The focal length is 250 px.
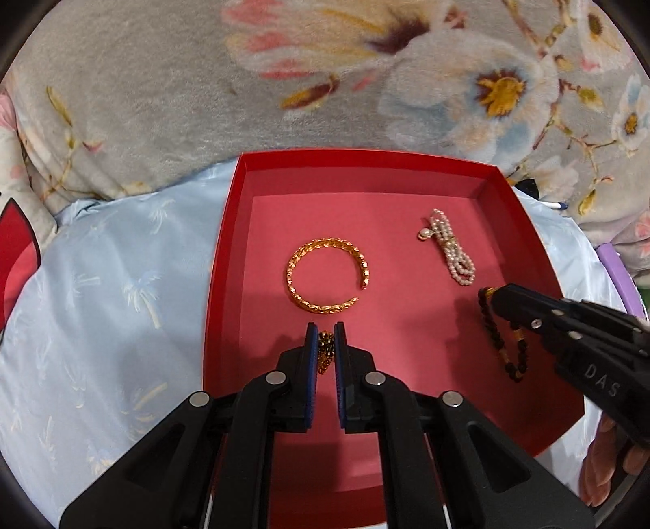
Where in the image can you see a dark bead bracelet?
(502, 342)

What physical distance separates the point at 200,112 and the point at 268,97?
69mm

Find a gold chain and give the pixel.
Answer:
[325, 352]

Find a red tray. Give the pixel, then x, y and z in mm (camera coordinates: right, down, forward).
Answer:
(228,260), at (-59, -2, 144)

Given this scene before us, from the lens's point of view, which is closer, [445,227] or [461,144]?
[445,227]

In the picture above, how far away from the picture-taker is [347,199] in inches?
8.52

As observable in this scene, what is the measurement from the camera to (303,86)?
18.1cm

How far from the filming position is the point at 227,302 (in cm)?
13.9

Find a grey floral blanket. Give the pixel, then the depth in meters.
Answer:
(325, 81), 0.177 meters

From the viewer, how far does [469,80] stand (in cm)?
16.0

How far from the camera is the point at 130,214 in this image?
21.5 centimetres

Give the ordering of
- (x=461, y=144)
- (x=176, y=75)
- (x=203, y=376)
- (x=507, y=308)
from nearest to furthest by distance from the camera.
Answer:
1. (x=203, y=376)
2. (x=507, y=308)
3. (x=176, y=75)
4. (x=461, y=144)

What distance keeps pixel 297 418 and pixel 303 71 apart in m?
0.234

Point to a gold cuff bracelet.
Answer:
(327,278)

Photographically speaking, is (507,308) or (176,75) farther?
(176,75)

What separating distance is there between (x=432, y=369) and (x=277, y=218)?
0.166 metres

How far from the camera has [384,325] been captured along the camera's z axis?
0.162m

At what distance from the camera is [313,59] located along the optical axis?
0.512 feet

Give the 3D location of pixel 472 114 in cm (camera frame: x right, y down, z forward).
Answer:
(15.5, -15.8, 19.5)

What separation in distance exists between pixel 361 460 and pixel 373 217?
0.606ft

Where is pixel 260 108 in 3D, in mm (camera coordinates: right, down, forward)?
(-61, -146, 198)

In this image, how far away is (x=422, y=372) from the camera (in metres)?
0.147
